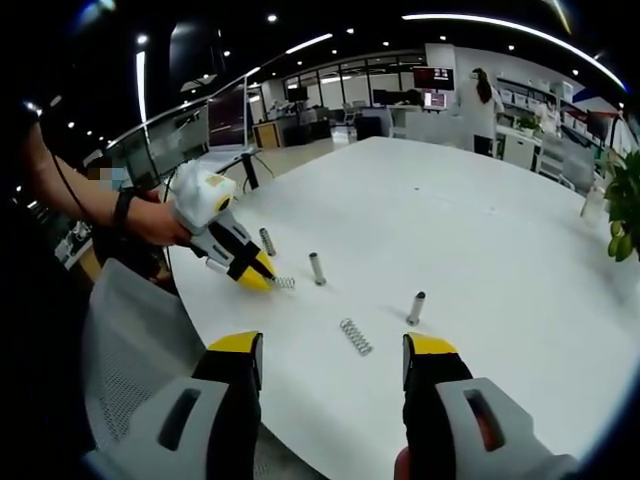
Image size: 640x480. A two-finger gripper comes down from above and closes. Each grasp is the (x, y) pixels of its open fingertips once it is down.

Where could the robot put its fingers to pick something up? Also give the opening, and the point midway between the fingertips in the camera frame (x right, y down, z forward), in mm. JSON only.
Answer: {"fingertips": [[398, 322], [433, 298]], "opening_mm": 58, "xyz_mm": [106, 79, 231]}

